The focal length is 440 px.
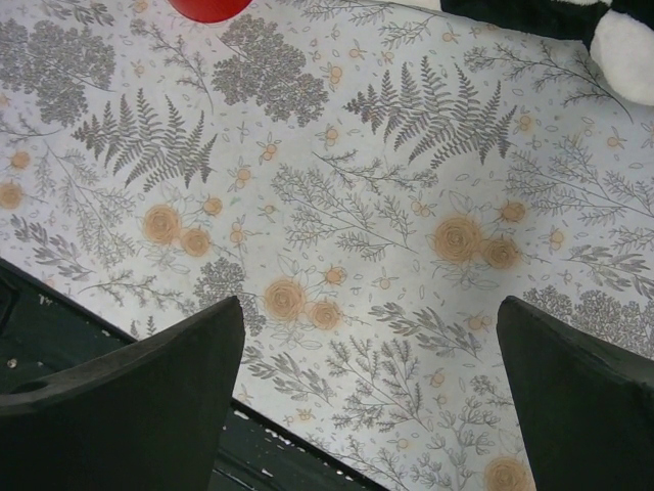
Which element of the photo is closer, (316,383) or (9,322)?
(316,383)

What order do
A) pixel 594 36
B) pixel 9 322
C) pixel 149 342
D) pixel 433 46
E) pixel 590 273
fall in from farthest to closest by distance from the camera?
pixel 9 322
pixel 433 46
pixel 590 273
pixel 594 36
pixel 149 342

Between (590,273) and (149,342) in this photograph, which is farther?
(590,273)

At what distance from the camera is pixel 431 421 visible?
15.64 inches

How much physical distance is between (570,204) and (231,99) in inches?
13.26

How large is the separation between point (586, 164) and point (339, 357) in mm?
286

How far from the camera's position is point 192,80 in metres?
0.46

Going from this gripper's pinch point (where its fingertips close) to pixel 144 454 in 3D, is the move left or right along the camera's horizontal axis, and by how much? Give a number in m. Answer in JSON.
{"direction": "left", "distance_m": 0.050}

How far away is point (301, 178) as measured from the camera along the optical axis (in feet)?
1.41

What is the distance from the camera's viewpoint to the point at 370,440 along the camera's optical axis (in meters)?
0.41

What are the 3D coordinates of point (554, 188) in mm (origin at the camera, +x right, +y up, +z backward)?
(205, 51, -379)

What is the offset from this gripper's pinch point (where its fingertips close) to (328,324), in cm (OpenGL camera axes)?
(-1.2, -5.5, -27.2)

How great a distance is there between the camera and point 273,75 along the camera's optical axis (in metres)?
0.44

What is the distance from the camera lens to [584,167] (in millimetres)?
374

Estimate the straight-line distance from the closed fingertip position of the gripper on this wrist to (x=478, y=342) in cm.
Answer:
28.0

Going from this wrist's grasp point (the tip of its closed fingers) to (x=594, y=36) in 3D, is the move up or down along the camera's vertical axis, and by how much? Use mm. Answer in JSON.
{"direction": "up", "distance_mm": 174}

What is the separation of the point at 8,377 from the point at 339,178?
401mm

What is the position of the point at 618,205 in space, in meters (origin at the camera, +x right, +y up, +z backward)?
(0.259, 0.036, -0.366)

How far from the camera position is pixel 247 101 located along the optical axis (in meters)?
0.45

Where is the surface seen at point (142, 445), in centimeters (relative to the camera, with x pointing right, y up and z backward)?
(-3.6, -3.9, -8.9)

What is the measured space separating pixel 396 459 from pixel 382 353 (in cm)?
10.0

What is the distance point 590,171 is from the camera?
14.66 inches

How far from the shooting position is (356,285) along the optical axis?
0.42 meters

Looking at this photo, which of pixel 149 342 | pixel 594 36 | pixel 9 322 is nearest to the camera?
pixel 149 342

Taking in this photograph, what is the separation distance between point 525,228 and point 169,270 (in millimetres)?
346

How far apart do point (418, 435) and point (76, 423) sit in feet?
1.25

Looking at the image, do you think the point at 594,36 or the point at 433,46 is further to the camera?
the point at 433,46
